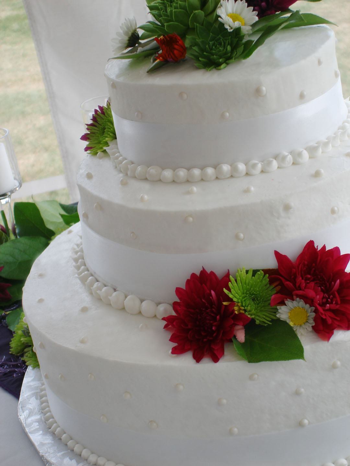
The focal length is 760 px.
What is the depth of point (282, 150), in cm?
67.8
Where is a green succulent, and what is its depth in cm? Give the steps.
Location: (216, 46)
Endpoints: (189, 48), (251, 43)
Span in pixels = √((251 − 189)² + (48 − 43)²) = 62 px
Real span ≈ 5.4 cm
Distance = focal length × real span / span in pixels = 760 × 5.4 / 62 = 66.2 cm
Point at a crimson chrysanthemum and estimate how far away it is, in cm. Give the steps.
Location: (204, 317)
Endpoints: (198, 362), (210, 271)
Span in pixels = √((210 − 198)² + (362 − 271)²) = 92 px
Real span ≈ 7.8 cm
Distance = focal length × real span / span in pixels = 760 × 7.8 / 92 = 64.4 cm
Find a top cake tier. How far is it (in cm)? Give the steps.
Location: (228, 104)
Endpoints: (114, 125), (339, 83)
Span in pixels = √((339 − 114)² + (125 − 83)²) = 229 px
Real span ≈ 20.0 cm
Distance = focal length × real span / span in pixels = 760 × 20.0 / 229 = 66.4 cm
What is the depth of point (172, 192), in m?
0.678
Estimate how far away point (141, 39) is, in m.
0.726
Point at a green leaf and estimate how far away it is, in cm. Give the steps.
Location: (270, 342)
Endpoints: (234, 342), (301, 344)
Span in pixels = √((301 − 234)² + (344 − 342)²) = 67 px
Real span ≈ 5.7 cm
Distance = focal length × real span / span in pixels = 760 × 5.7 / 67 = 64.7 cm
